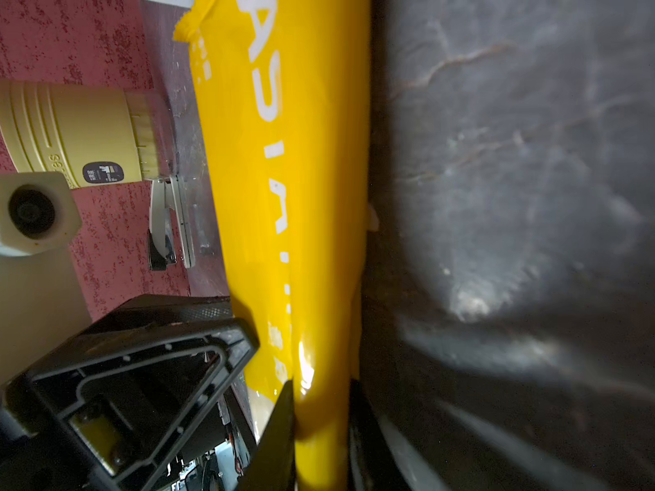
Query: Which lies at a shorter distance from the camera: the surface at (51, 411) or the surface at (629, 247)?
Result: The surface at (629, 247).
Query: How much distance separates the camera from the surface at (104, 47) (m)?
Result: 0.441 m.
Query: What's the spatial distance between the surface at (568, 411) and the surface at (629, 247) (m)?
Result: 0.030 m.
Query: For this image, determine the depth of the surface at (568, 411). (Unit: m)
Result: 0.053 m.
